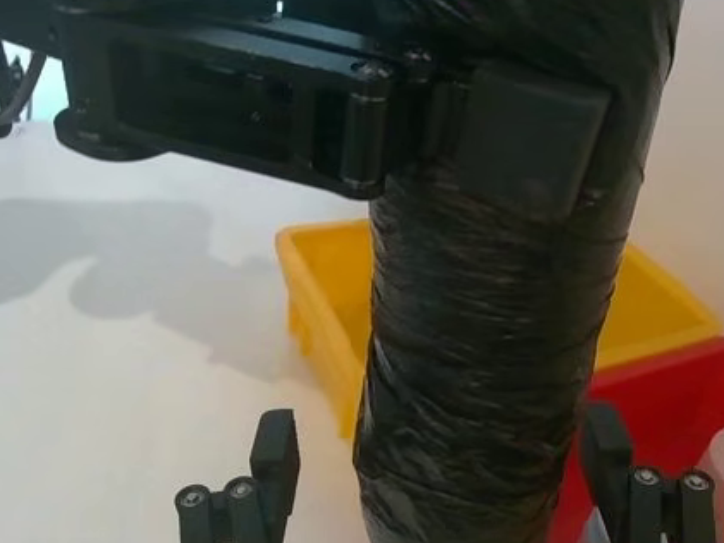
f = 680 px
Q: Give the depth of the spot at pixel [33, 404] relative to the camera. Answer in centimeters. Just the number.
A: 37.4
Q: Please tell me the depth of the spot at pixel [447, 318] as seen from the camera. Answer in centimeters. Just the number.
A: 11.5
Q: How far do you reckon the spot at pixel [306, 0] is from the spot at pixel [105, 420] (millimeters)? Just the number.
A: 306
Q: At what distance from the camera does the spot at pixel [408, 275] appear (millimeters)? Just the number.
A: 117
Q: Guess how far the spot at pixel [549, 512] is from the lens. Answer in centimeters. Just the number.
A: 14.5
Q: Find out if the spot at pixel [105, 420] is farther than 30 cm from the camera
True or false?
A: True.
